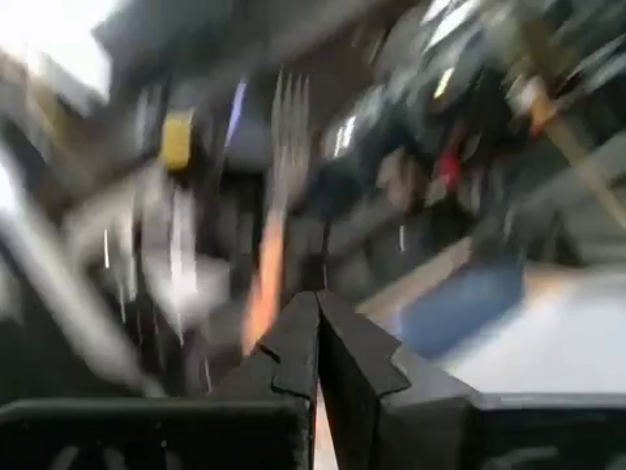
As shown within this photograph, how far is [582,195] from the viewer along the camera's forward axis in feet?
11.512

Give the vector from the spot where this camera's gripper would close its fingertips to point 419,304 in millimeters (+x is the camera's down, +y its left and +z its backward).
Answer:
(106, -187, -663)

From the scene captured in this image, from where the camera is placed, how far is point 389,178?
279.8cm

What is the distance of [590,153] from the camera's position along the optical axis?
3.537 metres

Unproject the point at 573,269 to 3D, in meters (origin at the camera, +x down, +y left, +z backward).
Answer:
(0.048, -0.360, -0.614)

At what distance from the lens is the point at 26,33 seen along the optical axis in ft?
7.205

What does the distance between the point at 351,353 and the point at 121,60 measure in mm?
2829

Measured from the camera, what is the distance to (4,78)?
89.78 inches

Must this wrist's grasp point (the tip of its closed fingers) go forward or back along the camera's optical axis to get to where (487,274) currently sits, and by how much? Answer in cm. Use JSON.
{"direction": "forward", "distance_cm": 59.7}

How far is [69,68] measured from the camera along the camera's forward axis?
2310mm

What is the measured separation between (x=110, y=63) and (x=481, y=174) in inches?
89.77

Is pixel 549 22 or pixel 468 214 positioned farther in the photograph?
pixel 468 214

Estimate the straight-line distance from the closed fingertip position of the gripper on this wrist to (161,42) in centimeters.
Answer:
279.4

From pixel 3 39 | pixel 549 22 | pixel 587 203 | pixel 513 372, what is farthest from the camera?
pixel 587 203

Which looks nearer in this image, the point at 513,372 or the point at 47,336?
the point at 513,372

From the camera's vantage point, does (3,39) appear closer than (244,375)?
No

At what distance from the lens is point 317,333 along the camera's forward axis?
0.268ft

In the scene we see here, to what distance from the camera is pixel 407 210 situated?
2.815 metres

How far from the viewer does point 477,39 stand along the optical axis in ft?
8.889

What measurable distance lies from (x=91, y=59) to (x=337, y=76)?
1506mm

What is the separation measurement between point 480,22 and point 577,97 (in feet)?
2.402

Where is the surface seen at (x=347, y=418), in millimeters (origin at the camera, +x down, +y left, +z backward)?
(33, -6, -76)

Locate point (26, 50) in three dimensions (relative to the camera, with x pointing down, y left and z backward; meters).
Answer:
(-1.035, 1.604, -2.215)

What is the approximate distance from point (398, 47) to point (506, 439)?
119.58 inches

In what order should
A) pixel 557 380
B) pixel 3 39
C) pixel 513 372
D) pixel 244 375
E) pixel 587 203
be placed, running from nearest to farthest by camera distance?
pixel 244 375 < pixel 557 380 < pixel 513 372 < pixel 3 39 < pixel 587 203

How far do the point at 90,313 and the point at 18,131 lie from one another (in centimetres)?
129.2

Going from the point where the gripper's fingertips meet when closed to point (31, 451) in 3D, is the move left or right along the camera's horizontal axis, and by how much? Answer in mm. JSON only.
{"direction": "left", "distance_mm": 25}
